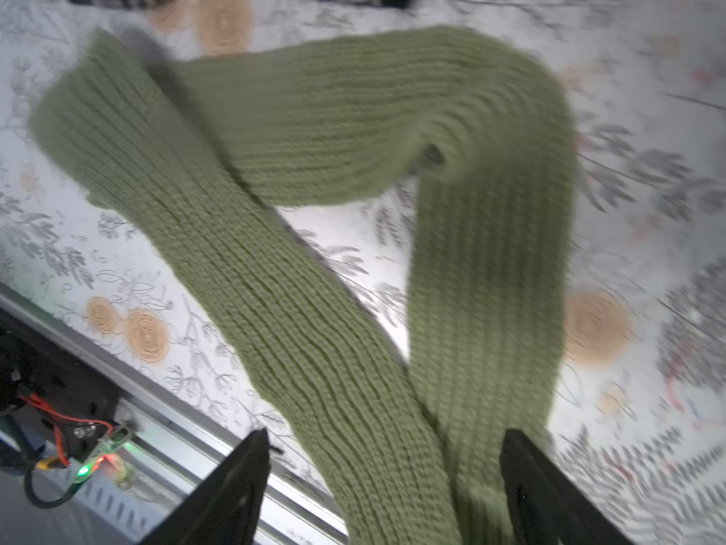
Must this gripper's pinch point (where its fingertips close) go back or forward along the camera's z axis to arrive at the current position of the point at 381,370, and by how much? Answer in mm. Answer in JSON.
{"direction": "forward", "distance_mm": 91}

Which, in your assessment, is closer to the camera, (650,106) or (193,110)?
(650,106)

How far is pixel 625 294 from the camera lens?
14.9 cm

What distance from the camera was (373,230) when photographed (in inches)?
7.11

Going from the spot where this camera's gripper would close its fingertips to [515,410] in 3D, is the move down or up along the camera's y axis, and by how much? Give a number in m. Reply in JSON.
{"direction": "down", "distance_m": 0.024}

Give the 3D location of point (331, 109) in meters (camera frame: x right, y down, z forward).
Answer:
(-0.018, -0.087, 0.176)

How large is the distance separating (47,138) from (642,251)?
365mm

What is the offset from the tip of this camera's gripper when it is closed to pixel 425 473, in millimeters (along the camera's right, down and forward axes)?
(30, 61, 85)

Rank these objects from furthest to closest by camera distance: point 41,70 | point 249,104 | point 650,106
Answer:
point 41,70 → point 249,104 → point 650,106

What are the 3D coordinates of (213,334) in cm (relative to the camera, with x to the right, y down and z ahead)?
(-10.4, 4.1, 22.3)

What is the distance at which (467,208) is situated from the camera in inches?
6.43

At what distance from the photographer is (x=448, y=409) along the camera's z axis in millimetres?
183

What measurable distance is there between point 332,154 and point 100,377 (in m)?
0.24

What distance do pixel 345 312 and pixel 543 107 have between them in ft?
0.48

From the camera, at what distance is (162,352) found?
238mm

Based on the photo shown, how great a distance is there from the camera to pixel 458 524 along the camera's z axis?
0.586ft

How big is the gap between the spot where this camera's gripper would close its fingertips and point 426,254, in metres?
0.10

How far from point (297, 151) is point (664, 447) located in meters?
0.26

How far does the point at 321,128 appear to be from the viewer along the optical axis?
0.586 feet

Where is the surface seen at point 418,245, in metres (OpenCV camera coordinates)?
(0.032, -0.015, 0.174)

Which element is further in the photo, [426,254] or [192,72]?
[192,72]

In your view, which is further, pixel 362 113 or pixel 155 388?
pixel 155 388

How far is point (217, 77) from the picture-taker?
0.629 ft

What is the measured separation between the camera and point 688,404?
0.488 ft

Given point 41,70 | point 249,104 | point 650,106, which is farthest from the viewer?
point 41,70

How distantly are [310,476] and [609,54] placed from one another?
0.29 metres

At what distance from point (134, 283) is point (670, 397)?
13.53 inches
